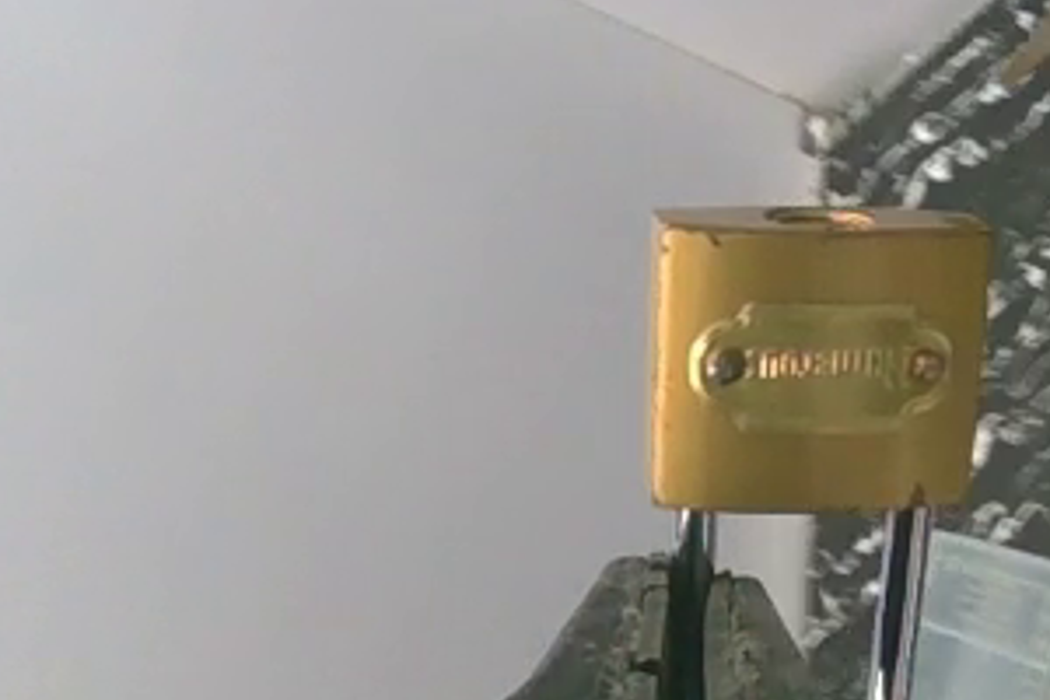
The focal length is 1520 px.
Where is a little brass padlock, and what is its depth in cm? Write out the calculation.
Position in the image: (813, 299)
Edges: (656, 357), (982, 365)
Apparent size = √((982 − 656)² + (365 − 357)²) = 326 px
True size ≈ 2.9 cm
Distance = focal length × true size / apparent size = 1520 × 2.9 / 326 = 13.5 cm
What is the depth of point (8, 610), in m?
0.776
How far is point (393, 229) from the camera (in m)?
0.969
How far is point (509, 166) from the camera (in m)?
1.035
